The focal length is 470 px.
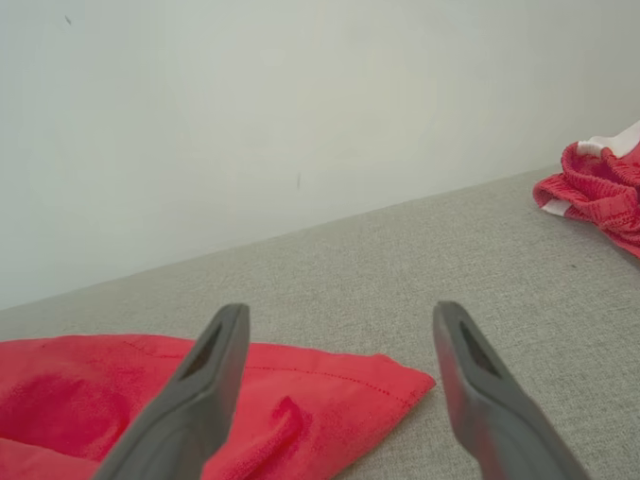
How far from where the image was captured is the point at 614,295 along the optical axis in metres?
0.227

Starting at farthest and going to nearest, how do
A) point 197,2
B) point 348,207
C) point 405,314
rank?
point 348,207 > point 197,2 > point 405,314

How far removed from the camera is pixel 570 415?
17.9 cm

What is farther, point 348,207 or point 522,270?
point 348,207

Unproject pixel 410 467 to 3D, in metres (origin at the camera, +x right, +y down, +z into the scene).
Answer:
(0.037, 0.093, 0.181)

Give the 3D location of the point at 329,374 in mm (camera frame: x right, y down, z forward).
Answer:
(5, 65, 220)

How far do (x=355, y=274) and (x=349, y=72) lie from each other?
294 millimetres

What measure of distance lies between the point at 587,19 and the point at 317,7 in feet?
0.949

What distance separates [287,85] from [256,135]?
6.9 centimetres

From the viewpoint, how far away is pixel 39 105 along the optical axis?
55.9 cm

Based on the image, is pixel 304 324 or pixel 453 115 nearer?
pixel 304 324

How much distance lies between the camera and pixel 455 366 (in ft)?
0.289

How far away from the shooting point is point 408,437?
193mm

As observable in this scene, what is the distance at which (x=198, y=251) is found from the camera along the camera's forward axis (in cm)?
62.9

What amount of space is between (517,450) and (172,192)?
575mm

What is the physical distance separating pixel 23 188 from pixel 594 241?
63.5 cm

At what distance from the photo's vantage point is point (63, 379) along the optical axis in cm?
22.5

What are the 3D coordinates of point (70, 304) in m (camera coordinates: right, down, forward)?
(-0.224, 0.059, 0.429)

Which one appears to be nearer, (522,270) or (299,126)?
(522,270)

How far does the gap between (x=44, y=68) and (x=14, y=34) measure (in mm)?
43

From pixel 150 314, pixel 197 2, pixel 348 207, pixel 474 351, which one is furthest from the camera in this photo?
pixel 348 207

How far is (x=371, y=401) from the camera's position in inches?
7.72

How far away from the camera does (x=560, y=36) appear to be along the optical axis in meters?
0.490
